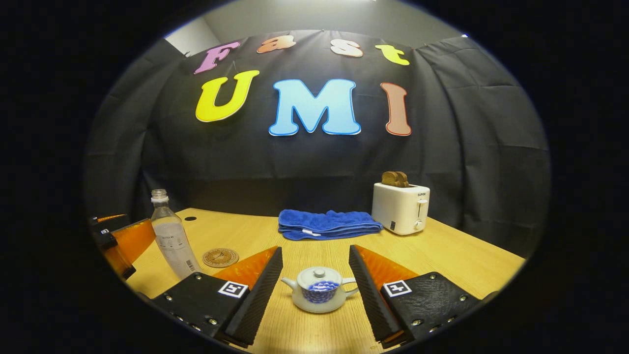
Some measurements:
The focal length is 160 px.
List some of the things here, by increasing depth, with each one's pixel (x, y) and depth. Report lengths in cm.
white blue teapot: [317, 289], 14.3 cm
round brown coaster: [220, 257], 27.7 cm
white toaster: [402, 211], 41.1 cm
blue towel: [294, 225], 47.2 cm
colourful letter: [206, 111], 52.9 cm
colourful letter: [335, 97], 59.2 cm
colourful letter: [397, 125], 63.0 cm

